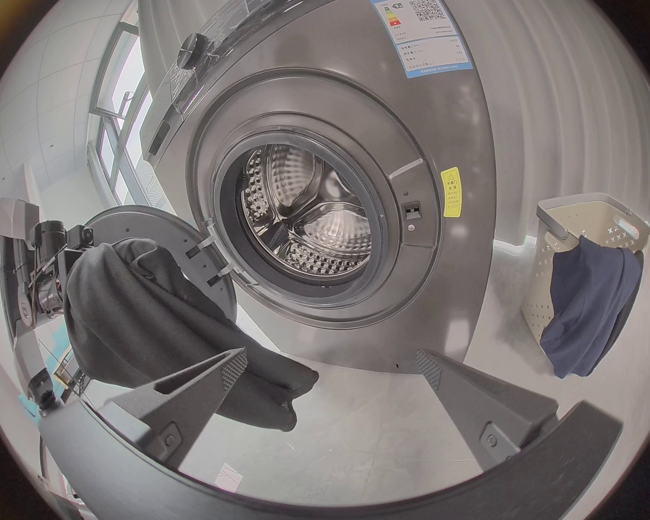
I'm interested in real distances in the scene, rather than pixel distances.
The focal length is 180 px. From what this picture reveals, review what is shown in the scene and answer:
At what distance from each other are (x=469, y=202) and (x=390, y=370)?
1.512 ft

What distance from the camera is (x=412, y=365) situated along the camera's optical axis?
390mm

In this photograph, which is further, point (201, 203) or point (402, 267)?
point (201, 203)

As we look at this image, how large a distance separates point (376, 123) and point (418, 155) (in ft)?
0.176

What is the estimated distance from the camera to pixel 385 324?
1.065 ft

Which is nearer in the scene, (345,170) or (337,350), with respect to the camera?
(345,170)

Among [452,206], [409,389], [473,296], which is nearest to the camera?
[452,206]

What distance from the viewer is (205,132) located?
0.218m

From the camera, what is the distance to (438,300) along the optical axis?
24.9 centimetres

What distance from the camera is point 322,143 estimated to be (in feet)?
0.598

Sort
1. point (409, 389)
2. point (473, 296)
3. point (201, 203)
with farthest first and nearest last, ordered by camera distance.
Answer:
point (409, 389), point (201, 203), point (473, 296)

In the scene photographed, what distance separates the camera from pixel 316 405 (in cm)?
44.4

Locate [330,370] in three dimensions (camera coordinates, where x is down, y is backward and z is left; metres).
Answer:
(0.354, -0.532, -0.017)

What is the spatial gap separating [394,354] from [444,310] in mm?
187

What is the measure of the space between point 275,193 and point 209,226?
10.99 inches

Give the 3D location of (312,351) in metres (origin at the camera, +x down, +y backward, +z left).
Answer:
(0.283, -0.526, 0.039)

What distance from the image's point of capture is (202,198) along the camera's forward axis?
31.1 centimetres

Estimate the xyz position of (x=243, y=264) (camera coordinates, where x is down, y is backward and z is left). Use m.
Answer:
(0.010, -0.381, 0.179)

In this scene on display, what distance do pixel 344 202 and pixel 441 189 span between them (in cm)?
37.3

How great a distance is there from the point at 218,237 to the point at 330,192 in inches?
12.80

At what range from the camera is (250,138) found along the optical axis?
203 millimetres

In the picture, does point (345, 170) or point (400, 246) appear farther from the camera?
point (400, 246)

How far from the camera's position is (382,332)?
34.4 cm
